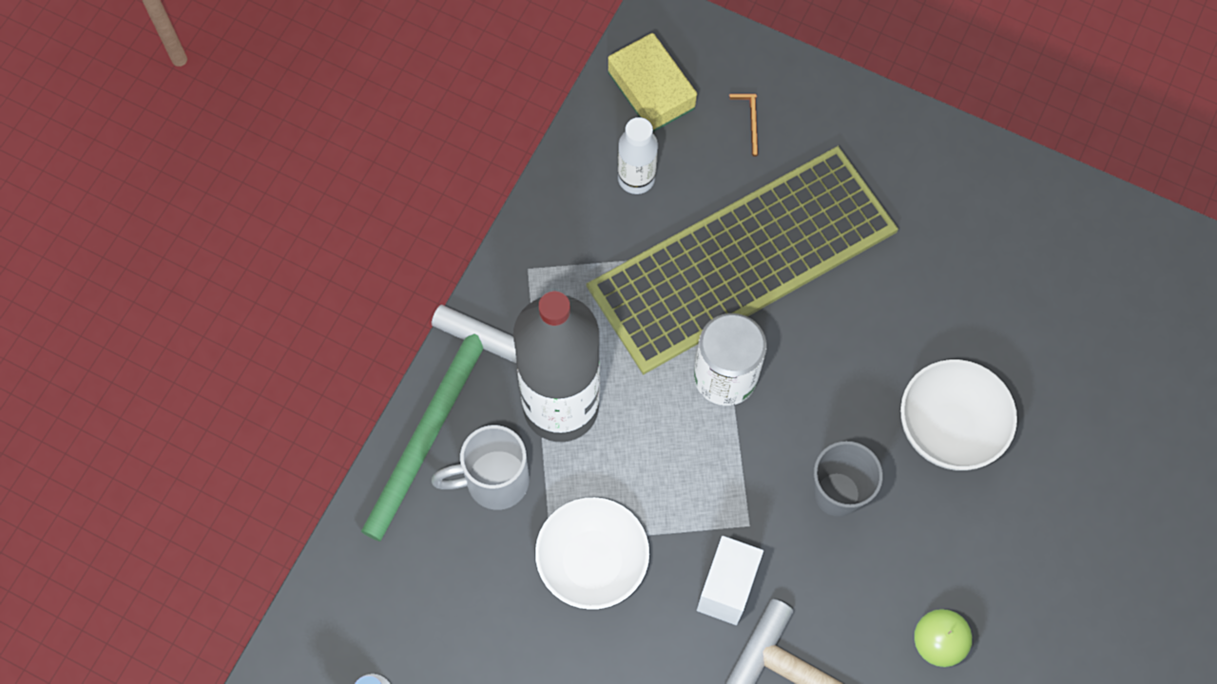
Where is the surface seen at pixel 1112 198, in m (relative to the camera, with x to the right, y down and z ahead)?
(0.615, -0.176, 1.919)

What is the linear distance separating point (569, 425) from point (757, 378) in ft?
0.73

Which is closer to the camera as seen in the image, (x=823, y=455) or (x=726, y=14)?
(x=823, y=455)

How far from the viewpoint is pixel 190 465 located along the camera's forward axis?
2.63 meters

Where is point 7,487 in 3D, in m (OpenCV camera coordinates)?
(-1.000, 0.243, 2.616)

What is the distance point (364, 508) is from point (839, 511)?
531 millimetres

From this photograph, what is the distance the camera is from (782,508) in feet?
5.84

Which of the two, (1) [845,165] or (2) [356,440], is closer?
(1) [845,165]

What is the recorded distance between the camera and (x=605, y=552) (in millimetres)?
1755

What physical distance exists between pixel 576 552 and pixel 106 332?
4.242 feet

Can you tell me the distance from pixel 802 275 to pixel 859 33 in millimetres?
1204

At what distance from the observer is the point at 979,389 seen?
1.81 meters

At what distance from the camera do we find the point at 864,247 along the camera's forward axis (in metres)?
1.88

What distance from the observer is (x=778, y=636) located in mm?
1708

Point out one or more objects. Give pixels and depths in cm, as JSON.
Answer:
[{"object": "cup", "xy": [845, 478], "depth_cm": 178.8}, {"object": "sponge", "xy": [651, 82], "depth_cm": 192.8}]

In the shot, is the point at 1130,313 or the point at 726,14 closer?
the point at 1130,313

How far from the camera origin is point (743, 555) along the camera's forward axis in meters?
1.67

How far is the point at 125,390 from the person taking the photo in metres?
2.68
